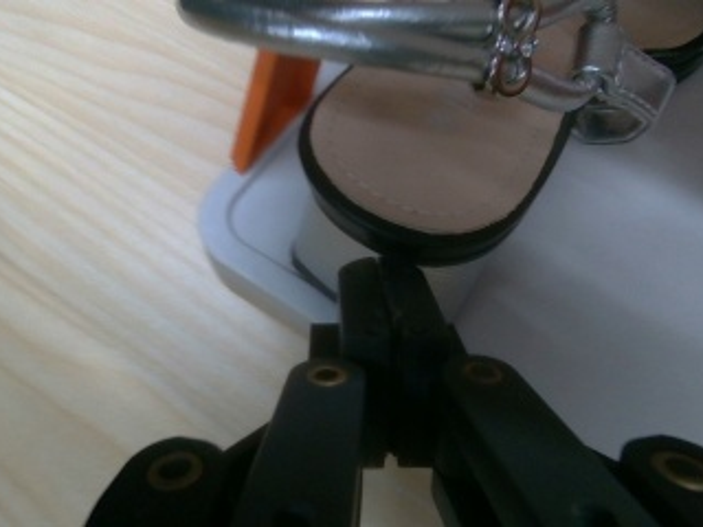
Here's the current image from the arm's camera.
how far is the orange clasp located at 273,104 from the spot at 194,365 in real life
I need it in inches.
3.3 inches
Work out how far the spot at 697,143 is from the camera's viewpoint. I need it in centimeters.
18.0 centimeters
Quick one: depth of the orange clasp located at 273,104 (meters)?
0.148 meters
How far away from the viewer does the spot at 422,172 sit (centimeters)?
10.8 centimeters
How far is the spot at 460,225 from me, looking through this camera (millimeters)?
104 millimeters
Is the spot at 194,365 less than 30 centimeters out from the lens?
yes
